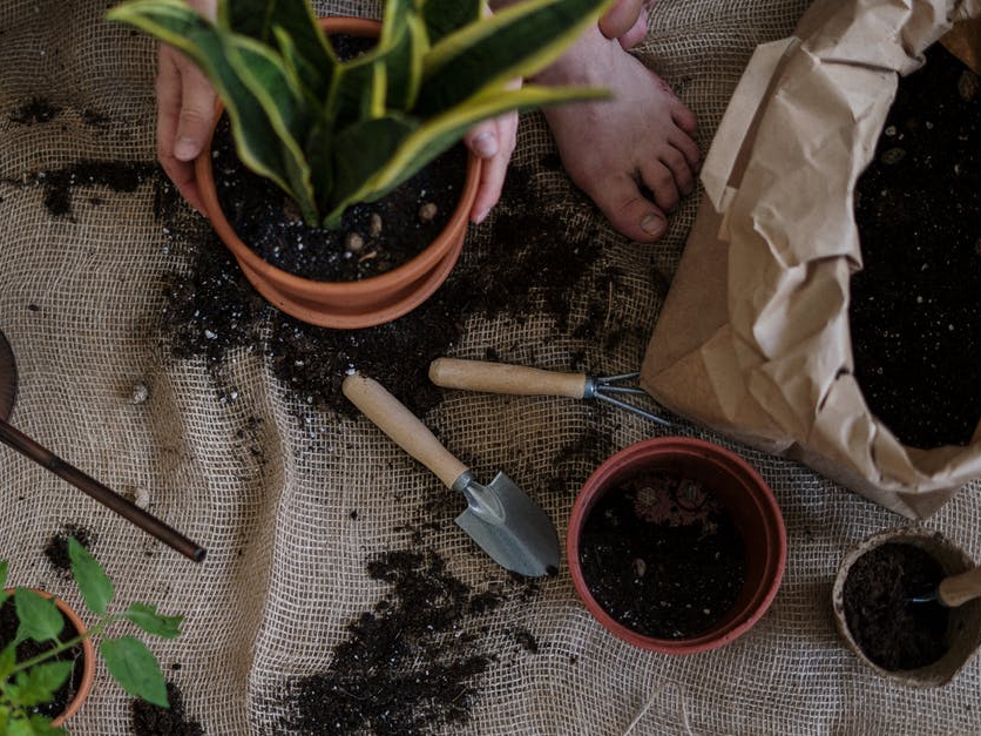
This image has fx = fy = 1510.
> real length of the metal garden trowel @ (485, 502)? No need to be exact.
20 centimetres
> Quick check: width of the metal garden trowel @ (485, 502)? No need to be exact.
4 centimetres
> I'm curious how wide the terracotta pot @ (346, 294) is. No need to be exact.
16 centimetres
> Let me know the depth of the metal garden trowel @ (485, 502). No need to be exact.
105 centimetres
